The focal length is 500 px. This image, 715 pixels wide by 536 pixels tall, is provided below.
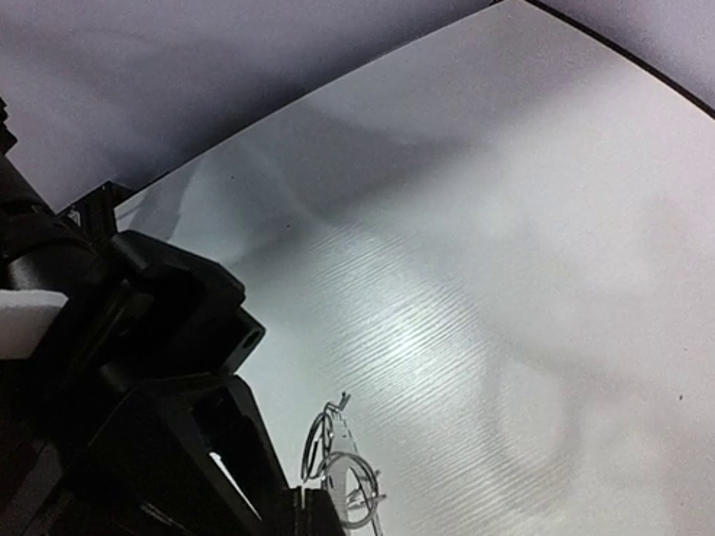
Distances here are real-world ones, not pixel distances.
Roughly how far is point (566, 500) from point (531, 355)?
124 millimetres

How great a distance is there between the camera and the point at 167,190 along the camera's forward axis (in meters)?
0.63

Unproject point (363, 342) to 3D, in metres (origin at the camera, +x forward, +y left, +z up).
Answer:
(0.443, -0.006, -0.067)

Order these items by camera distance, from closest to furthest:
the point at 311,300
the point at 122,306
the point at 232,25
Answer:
the point at 122,306 < the point at 311,300 < the point at 232,25

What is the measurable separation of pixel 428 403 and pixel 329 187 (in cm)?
27.4

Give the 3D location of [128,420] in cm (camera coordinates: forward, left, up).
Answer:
(9.7, 4.9, -3.4)

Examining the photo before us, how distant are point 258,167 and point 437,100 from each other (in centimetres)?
24.2

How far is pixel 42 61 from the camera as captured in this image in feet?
1.64

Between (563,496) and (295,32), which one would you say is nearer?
(563,496)

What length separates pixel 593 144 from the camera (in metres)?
0.50

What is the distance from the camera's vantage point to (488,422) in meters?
0.38

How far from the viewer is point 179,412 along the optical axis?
0.356 ft

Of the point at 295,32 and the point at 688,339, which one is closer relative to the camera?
the point at 688,339

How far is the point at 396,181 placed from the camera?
0.54m

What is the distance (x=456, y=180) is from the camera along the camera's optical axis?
0.52 meters

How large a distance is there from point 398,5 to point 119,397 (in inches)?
29.89

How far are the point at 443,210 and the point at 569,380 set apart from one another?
21.3 centimetres

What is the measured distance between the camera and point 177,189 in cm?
62.8

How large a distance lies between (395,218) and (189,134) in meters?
0.37

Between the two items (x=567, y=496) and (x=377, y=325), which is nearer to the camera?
(x=567, y=496)

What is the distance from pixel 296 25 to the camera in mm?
651

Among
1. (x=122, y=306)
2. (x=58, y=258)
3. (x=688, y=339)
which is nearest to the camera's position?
(x=122, y=306)

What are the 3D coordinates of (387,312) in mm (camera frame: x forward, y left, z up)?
(454, -28, -40)
